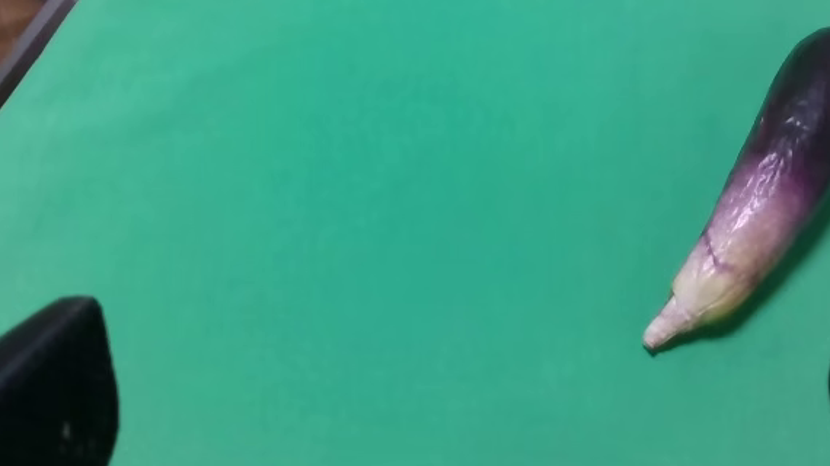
(1) is the eggplant located at (820,102) more right than the gripper fingers
(Y/N)
Solution: Y
(2) How far ahead of the fingertips, along the gripper's axis, is the eggplant located at (820,102)? Report lengths in mm. Roughly is fine.
Solution: 233 mm
